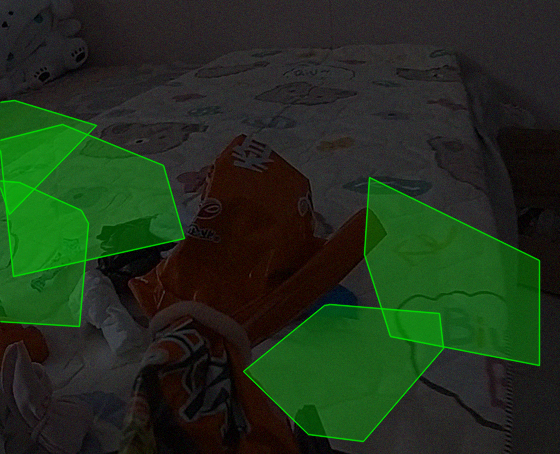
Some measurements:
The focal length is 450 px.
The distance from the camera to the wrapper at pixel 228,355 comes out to 10 centimeters.
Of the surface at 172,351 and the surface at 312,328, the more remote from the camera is the surface at 312,328.
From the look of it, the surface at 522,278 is 127 centimeters from the camera.
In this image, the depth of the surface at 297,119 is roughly 84 centimeters.
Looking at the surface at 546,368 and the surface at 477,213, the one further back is the surface at 546,368.
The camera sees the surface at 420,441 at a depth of 24 centimeters.
